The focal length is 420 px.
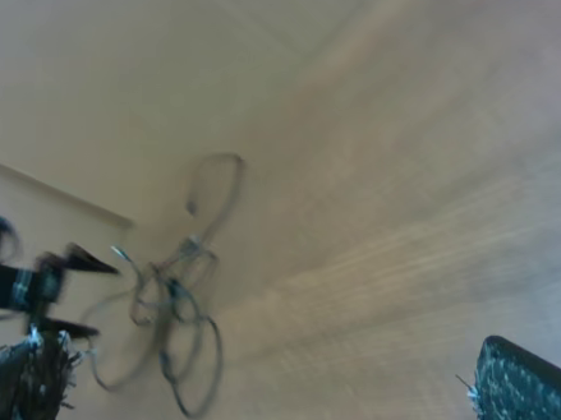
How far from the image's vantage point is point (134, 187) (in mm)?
994

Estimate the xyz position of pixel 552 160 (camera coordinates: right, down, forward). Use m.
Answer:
(0.197, -0.036, 0.298)

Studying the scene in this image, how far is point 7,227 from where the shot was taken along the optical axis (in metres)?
0.58

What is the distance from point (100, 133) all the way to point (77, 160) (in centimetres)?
12.5

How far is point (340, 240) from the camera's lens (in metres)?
0.45

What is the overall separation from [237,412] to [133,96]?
22.70 inches

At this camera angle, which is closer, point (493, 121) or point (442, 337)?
point (442, 337)

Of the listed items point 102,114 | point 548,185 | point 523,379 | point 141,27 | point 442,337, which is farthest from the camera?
point 102,114

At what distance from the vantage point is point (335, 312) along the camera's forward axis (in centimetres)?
41.1

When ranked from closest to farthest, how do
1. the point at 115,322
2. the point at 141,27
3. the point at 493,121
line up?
1. the point at 493,121
2. the point at 141,27
3. the point at 115,322

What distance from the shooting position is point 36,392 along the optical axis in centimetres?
8.2

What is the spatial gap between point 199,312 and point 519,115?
49.9cm

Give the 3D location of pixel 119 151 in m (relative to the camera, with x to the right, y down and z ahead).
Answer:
(-0.349, -0.128, 0.894)

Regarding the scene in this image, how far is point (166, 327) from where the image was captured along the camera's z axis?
28.04 inches

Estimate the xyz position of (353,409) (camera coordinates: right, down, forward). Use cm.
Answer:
(6.2, 16.9, 35.3)

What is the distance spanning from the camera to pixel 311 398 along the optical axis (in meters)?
0.39

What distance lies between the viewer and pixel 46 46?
690 millimetres

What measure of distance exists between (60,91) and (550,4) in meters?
0.77

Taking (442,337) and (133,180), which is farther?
(133,180)

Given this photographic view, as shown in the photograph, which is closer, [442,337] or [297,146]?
[442,337]

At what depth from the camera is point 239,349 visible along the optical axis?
517 mm

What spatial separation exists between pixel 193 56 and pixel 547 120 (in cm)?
54.4

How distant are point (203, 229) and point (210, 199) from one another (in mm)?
61
